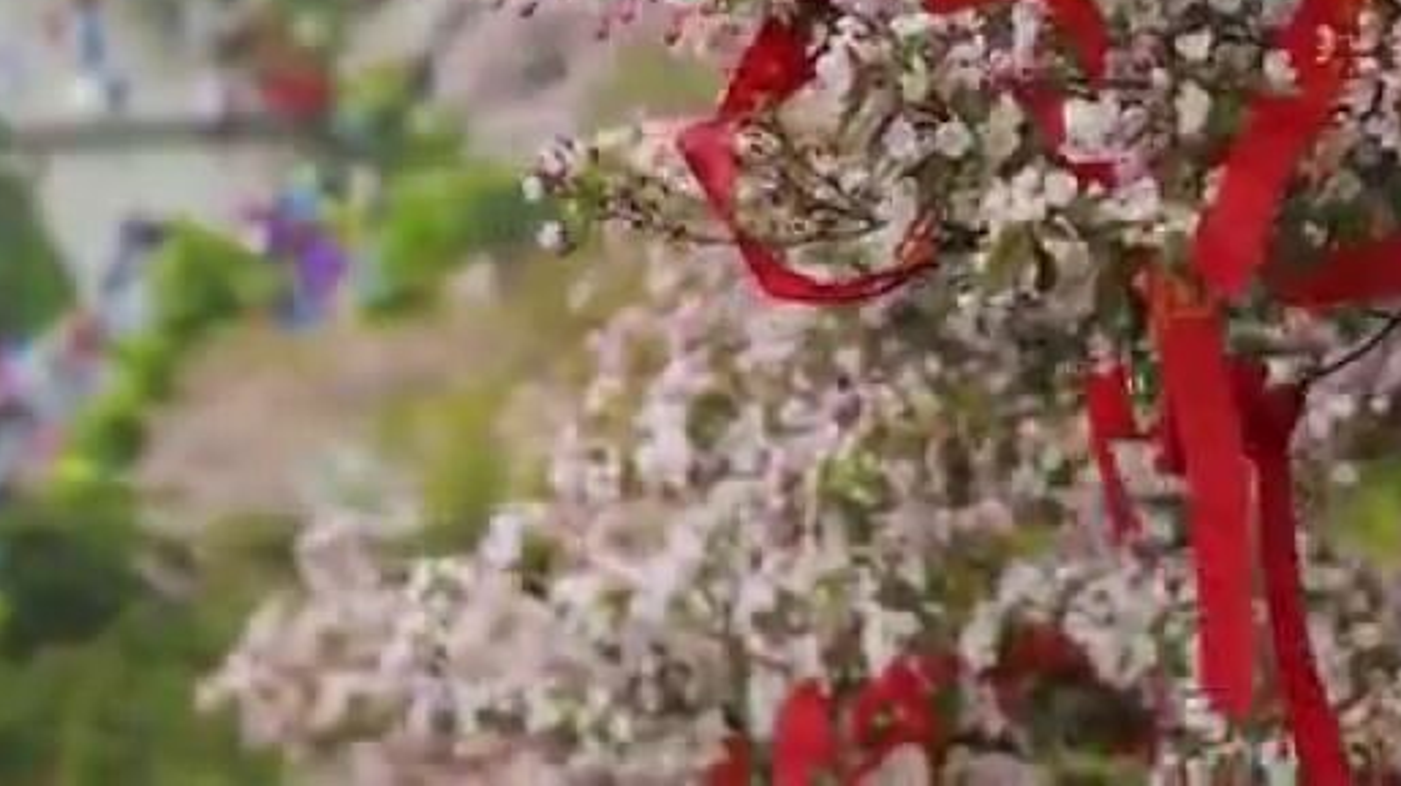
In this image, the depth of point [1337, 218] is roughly 3.01m.
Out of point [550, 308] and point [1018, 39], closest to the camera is point [1018, 39].
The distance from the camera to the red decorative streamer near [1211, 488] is 2.94m.
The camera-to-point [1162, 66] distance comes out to 2.88m.
